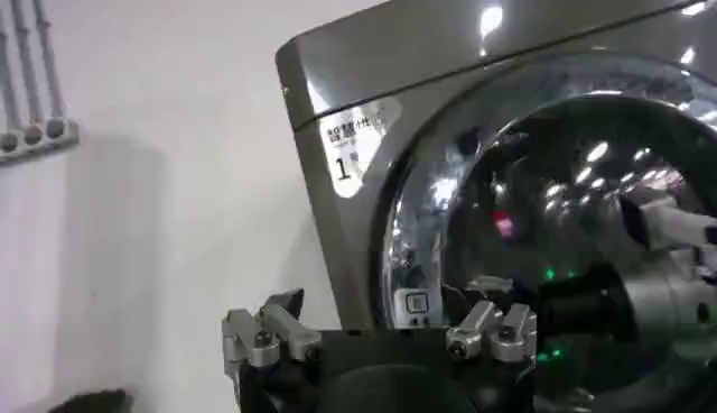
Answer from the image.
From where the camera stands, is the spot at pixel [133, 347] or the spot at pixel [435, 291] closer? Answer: Of the spot at pixel [133, 347] and the spot at pixel [435, 291], the shallower in depth is the spot at pixel [435, 291].
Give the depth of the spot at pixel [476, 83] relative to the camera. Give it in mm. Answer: The camera sees the spot at pixel [476, 83] at a depth of 488 mm.
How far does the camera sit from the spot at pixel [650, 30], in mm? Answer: From where the picture was taken, the spot at pixel [650, 30] is about 477 mm away.
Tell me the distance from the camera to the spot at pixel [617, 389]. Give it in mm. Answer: The spot at pixel [617, 389] is at a depth of 533 mm.
